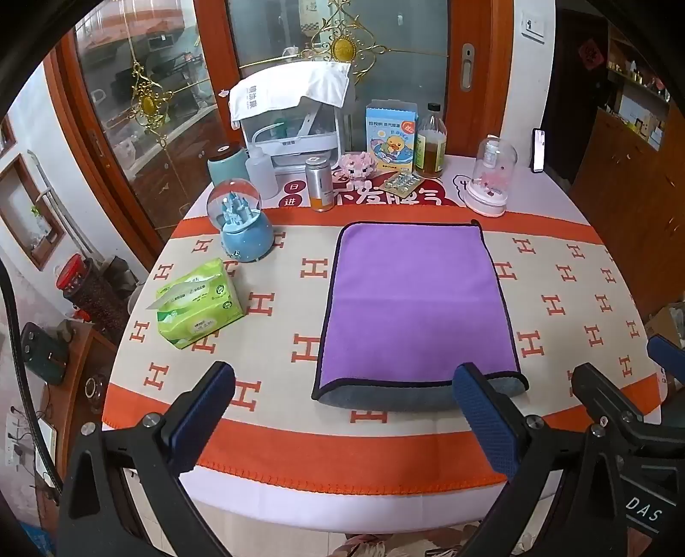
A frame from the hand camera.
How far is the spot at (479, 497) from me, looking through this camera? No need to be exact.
22 cm
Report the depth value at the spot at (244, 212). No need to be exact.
42 cm
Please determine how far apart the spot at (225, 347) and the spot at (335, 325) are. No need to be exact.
18 cm
